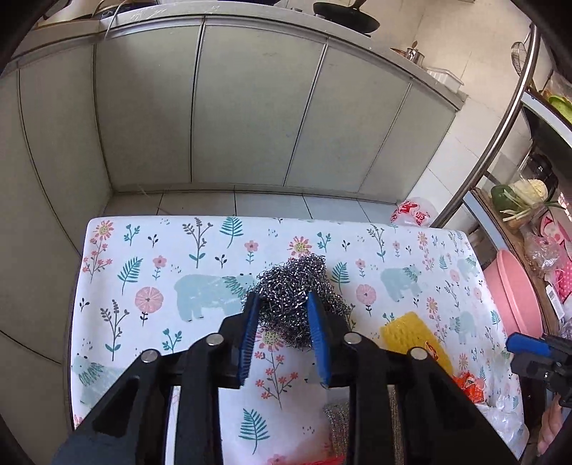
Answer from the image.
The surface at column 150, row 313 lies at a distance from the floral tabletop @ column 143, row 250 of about 5.2 cm.
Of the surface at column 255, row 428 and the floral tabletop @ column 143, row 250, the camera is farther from the floral tabletop @ column 143, row 250.
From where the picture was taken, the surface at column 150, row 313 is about 13.1 cm away.
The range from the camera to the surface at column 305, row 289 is 13.1 cm.
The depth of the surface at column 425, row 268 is 22.9 cm.
